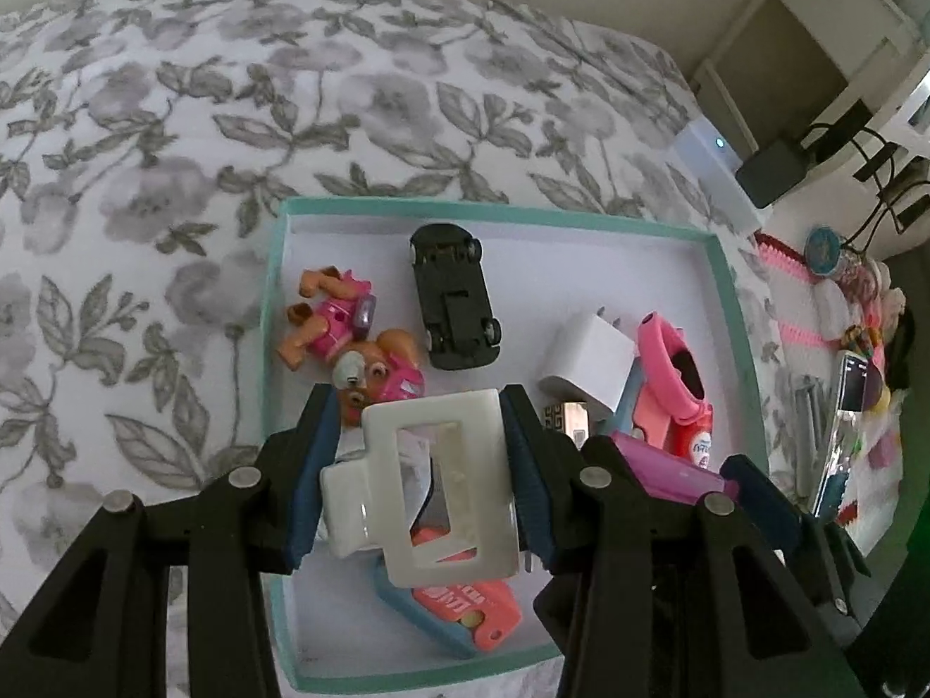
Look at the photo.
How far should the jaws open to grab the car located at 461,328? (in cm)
about 3.4 centimetres

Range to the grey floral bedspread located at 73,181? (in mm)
about 218 millimetres

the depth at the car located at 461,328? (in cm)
about 19.8 centimetres

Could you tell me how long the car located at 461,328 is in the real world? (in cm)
about 7.5 centimetres

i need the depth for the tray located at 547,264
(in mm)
about 253 millimetres

